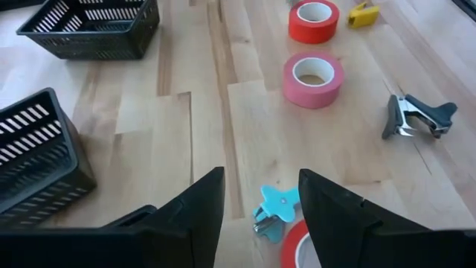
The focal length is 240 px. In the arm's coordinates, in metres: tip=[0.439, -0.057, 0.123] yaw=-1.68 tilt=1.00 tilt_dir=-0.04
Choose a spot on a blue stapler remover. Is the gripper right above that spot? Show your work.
Blue stapler remover: at (275, 213)
Going straight down, the gripper lands at: (266, 240)
Gap right in the picture: about 0.007 m
Gap up in the picture: about 0.008 m
Picture right, in the arm's axes = (cos(yaw), sin(yaw)) = (cos(-1.68), sin(-1.68)) = (-0.109, -0.994)
Picture up, in the arm's axes = (-sin(yaw), cos(yaw)) = (0.994, -0.109)
Move = gap right * picture right + gap up * picture up = 0.007 * (-0.109, -0.994) + 0.008 * (0.994, -0.109) = (0.007, -0.008) m
Goal = tip + move = (0.439, -0.057) + (0.007, -0.008) = (0.446, -0.065) m
Length of the move = sqrt(0.007^2 + (-0.008)^2) = 0.011 m
Lined up (within 0.02 m)? 0.011 < 0.02, so yes
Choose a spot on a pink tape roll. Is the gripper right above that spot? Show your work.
Pink tape roll: at (309, 63)
Going straight down, the gripper lands at: (266, 240)
Gap right in the picture: about 0.060 m
Gap up in the picture: about 0.176 m
Picture right, in the arm's axes = (cos(yaw), sin(yaw)) = (cos(-1.68), sin(-1.68)) = (-0.109, -0.994)
Picture up, in the arm's axes = (-sin(yaw), cos(yaw)) = (0.994, -0.109)
Move = gap right * picture right + gap up * picture up = 0.060 * (-0.109, -0.994) + 0.176 * (0.994, -0.109) = (0.168, -0.079) m
Goal = tip + move = (0.439, -0.057) + (0.168, -0.079) = (0.607, -0.136) m
Length of the move = sqrt(0.168^2 + (-0.079)^2) = 0.186 m
Lined up (within 0.02 m)? 0.186 >= 0.02, so no
